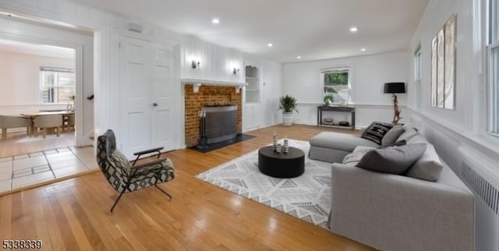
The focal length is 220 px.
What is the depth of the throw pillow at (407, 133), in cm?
298.1
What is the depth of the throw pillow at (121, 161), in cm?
240.4
